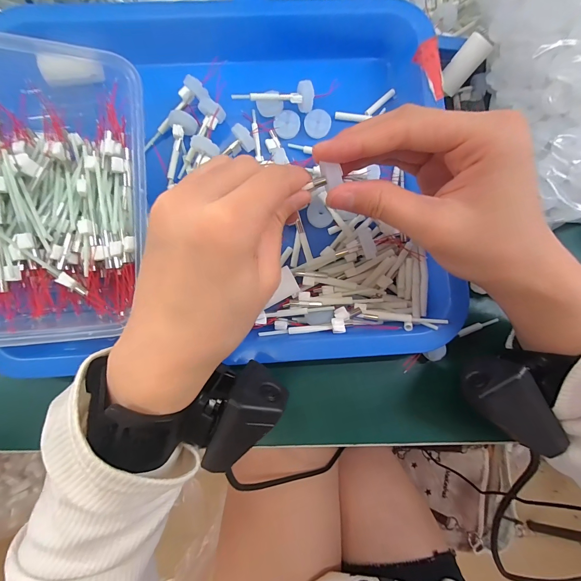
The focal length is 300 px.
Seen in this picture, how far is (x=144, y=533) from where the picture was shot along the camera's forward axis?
0.574ft

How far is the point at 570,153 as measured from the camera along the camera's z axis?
0.204 metres

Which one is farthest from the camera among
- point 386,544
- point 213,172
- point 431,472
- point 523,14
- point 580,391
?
point 431,472

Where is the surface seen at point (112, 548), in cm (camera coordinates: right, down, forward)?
(-10.0, 14.5, 16.8)

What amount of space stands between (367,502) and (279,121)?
44.2 centimetres

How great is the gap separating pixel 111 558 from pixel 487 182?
0.276 meters

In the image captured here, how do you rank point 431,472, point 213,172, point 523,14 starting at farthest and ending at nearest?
point 431,472, point 523,14, point 213,172

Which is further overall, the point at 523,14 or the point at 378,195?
the point at 523,14

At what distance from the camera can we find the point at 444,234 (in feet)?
0.469

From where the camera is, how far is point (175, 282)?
0.123 m

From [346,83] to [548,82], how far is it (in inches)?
5.69

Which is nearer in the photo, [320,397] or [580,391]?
[580,391]

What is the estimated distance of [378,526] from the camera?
1.209ft

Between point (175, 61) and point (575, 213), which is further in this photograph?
point (175, 61)

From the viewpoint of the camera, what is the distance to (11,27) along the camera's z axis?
0.208 metres

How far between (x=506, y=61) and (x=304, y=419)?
0.997 ft

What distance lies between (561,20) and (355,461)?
46.8 cm

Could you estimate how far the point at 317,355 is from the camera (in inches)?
8.01

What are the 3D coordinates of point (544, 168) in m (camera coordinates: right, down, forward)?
(0.179, -0.086, 0.212)

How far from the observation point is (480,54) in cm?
23.9

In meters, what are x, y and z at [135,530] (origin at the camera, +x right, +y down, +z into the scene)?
(-0.088, 0.136, 0.170)

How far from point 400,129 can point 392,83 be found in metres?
0.153

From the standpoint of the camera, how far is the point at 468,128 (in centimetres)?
12.8
